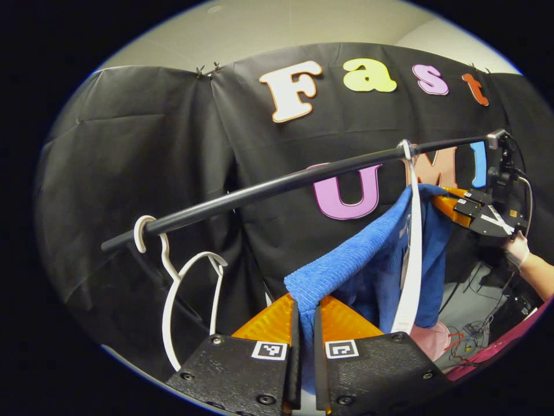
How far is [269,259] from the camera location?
86.4cm

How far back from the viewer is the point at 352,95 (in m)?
0.54

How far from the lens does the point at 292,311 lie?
0.11 meters

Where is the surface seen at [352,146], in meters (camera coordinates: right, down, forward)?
(0.279, -0.268, 0.620)

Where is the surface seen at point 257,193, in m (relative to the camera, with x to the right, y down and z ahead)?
(-0.019, -0.015, 0.174)

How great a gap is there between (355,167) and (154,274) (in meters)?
0.59

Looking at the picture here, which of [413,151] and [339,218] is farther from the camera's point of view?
[339,218]

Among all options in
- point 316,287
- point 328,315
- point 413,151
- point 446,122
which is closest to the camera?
point 328,315

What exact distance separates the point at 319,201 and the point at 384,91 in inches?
23.39

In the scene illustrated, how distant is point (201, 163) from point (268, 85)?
1.443ft

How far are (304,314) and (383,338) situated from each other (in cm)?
6.0

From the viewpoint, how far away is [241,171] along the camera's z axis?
0.75m

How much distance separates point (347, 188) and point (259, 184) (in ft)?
1.92

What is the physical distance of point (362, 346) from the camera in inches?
2.13

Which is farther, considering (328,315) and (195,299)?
(195,299)

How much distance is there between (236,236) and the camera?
2.697 ft

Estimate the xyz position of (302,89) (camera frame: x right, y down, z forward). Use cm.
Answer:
(7.5, -52.1, 57.2)

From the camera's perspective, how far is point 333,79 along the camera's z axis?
0.53m

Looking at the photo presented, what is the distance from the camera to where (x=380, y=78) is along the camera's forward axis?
18.58 inches

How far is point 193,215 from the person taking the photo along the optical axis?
16.6 centimetres

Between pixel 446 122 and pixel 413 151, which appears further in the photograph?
pixel 446 122

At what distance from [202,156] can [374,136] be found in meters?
0.66

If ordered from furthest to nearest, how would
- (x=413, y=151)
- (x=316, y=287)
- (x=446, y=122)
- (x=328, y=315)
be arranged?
(x=446, y=122), (x=413, y=151), (x=316, y=287), (x=328, y=315)
